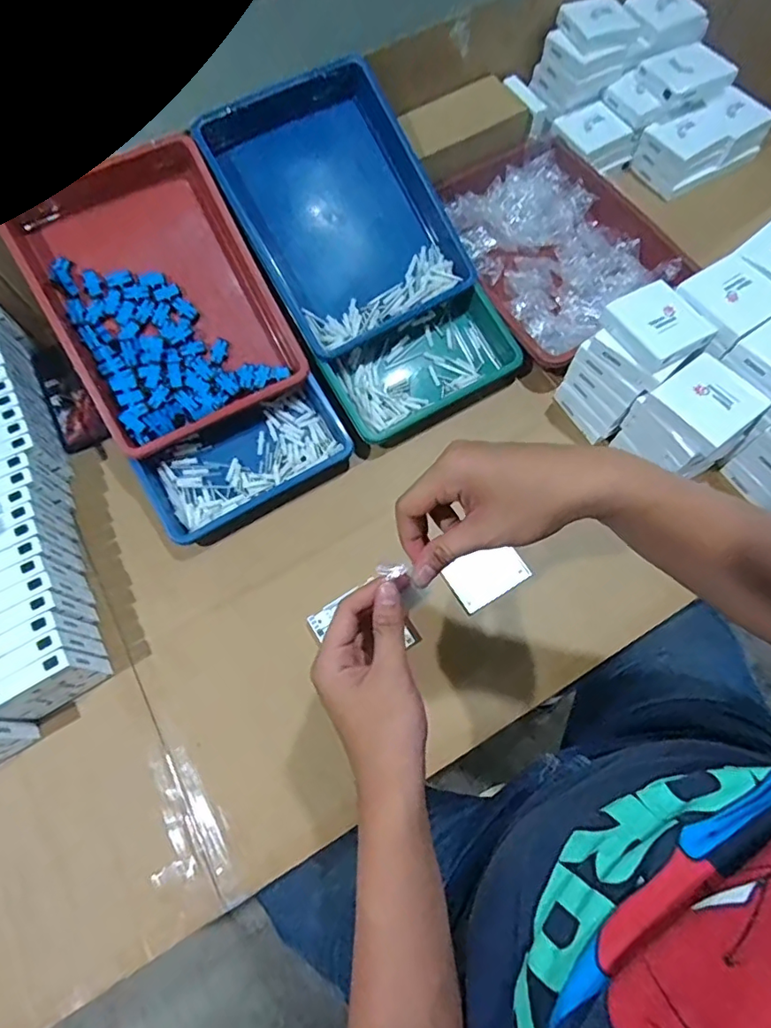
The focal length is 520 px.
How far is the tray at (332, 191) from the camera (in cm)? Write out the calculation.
Endpoints: (270, 88), (396, 328)
Actual size ≈ 34.1 cm
Size in the image = sqrt((396 - 270)^2 + (328 - 88)^2) = 271 px
Distance from the camera = focal length * actual size / size in the image = 520 * 34.1 / 271 = 65.4 cm
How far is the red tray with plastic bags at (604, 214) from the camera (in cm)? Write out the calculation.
Endpoints: (441, 180), (572, 356)
Actual size ≈ 31.0 cm
Size in the image = sqrt((572 - 441)^2 + (356 - 180)^2) = 219 px
Distance from the camera = focal length * actual size / size in the image = 520 * 31.0 / 219 = 73.6 cm
